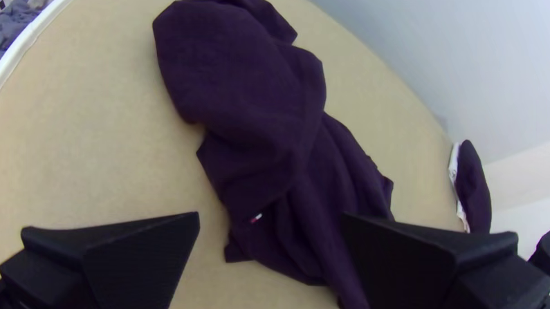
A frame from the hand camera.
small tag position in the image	[256, 218]
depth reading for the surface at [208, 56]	19 cm.
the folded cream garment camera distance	Not in this picture.
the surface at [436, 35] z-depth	49 cm.
